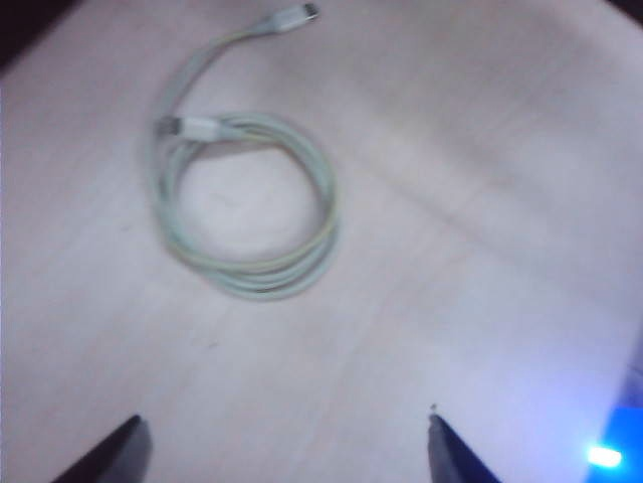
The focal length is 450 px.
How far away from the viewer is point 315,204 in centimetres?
20.9

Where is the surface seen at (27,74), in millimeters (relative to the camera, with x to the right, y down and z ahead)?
(-129, -72, 195)

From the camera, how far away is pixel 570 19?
0.857 ft

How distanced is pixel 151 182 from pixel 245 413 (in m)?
0.104

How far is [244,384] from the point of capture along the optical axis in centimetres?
18.7

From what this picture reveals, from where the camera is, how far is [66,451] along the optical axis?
170mm

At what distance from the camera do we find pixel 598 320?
0.227m

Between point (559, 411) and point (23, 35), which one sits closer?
point (23, 35)

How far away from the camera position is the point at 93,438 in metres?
0.173

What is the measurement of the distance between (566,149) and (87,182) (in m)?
0.233

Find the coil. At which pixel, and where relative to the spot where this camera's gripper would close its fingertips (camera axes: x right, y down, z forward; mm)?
[255, 287], offset (-23, -19, 101)

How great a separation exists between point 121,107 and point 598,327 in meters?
0.246

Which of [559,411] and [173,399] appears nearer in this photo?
[173,399]

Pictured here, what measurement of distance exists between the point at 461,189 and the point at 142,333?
15.9 centimetres

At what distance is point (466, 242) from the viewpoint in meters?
0.221

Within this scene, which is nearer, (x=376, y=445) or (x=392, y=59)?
(x=376, y=445)

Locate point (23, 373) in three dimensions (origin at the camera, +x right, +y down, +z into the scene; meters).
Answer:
(-0.115, 0.049, 0.172)

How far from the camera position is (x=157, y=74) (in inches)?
8.13
